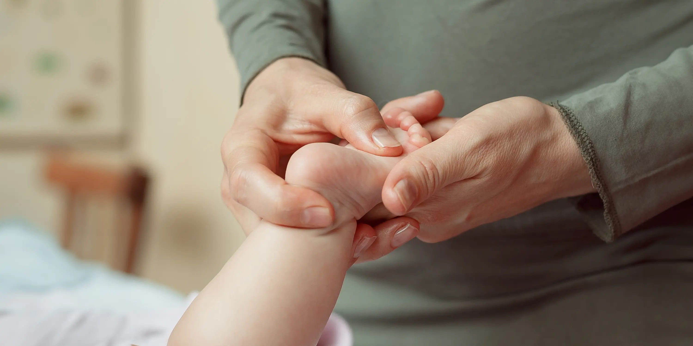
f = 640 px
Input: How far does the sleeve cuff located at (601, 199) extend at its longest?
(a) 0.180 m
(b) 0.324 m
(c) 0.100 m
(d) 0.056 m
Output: c
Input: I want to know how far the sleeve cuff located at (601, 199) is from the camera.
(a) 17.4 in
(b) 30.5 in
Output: a
